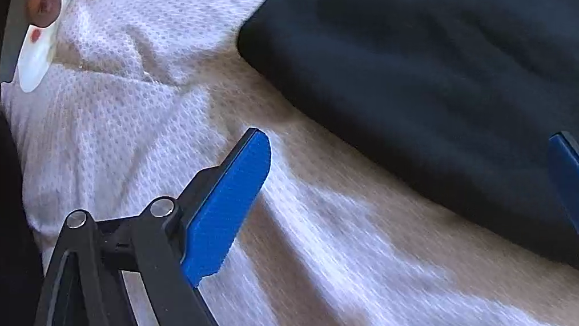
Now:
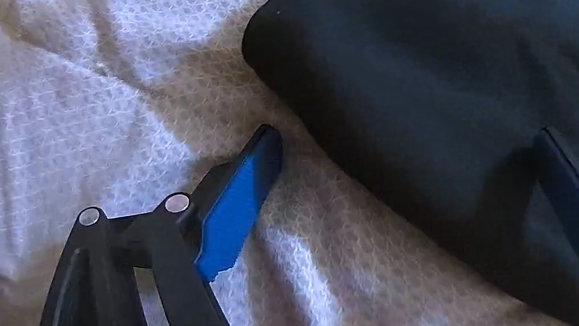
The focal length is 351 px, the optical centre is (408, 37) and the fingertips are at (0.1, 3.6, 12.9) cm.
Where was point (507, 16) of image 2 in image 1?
[425, 7]
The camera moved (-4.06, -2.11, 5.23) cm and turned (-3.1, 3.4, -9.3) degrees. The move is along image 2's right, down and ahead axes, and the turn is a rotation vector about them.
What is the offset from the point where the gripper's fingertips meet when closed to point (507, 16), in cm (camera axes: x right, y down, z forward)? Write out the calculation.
Same point in image 1: (425, 7)
Lens distortion: small
Without the rotation = (425, 7) rotated by (3.1, -3.4, 9.3) degrees = (410, -11)
Shift in x = 410 − 507 = -97 px
Pixels from centre = 410 − 408 = 2 px
Depth = (focal length × move right − pixels from centre × move ahead) ÷ shift = (351 × (-4.06) − 2 × 5.23) ÷ (-97) = (-1425.06 − 10.46) ÷ (-97) = -1435.52 ÷ (-97) = 14.8 cm
Right of the camera = (x − centre x) × depth ÷ focal length = (507 − 408) × 14.8 ÷ 351 = 4.2 cm
Down from the camera = (y − centre y) × depth ÷ focal length = (16 − 37) × 14.8 ÷ 351 = -0.9 cm
From the fingertips = (right, down, depth) − fingertips = (4.2, -0.9, 14.8) − (0.1, 3.6, 12.9) = (4.1, -4.5, 1.9) cm
Is that point where the fingertips would close? no
